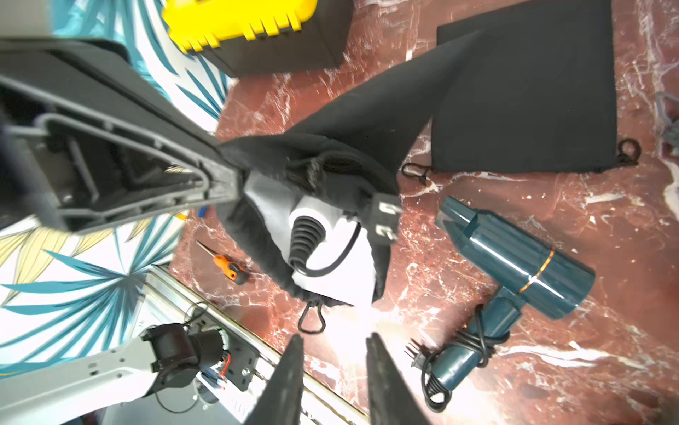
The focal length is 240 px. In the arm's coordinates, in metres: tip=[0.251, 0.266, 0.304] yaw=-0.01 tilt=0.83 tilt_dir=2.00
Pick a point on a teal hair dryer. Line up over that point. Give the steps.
Teal hair dryer: at (541, 278)
Spot straight below the gripper: (417, 298)
Error right in the picture ≈ 0.132 m
Error up in the picture ≈ 0.027 m
Picture right, in the arm's axes = (cos(yaw), sin(yaw)) = (cos(-0.01), sin(-0.01)) = (1.000, -0.010)
Picture up, in the arm's axes = (-sin(yaw), cos(yaw)) = (0.010, 1.000)
Move = error right × picture right + error up × picture up = 0.132 × (1.000, -0.010) + 0.027 × (0.010, 1.000) = (0.132, 0.026) m
Target = tip + move = (0.251, 0.266) + (0.132, 0.026) = (0.383, 0.292) m
Length of the move = √(0.132² + 0.026²) = 0.135 m
Lined up already (within 0.02 m)? 0.135 ≥ 0.02, so no
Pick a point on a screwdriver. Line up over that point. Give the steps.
Screwdriver: at (234, 272)
Spot straight below the gripper: (417, 298)
Error right in the picture ≈ -0.341 m
Error up in the picture ≈ 0.036 m
Picture right, in the arm's axes = (cos(yaw), sin(yaw)) = (cos(-0.01), sin(-0.01)) = (1.000, -0.010)
Picture up, in the arm's axes = (-sin(yaw), cos(yaw)) = (0.010, 1.000)
Move = error right × picture right + error up × picture up = -0.341 × (1.000, -0.010) + 0.036 × (0.010, 1.000) = (-0.341, 0.039) m
Target = tip + move = (0.251, 0.266) + (-0.341, 0.039) = (-0.090, 0.305) m
Length of the move = √((-0.341)² + 0.039²) = 0.343 m
Lined up already (within 0.02 m)? 0.343 ≥ 0.02, so no
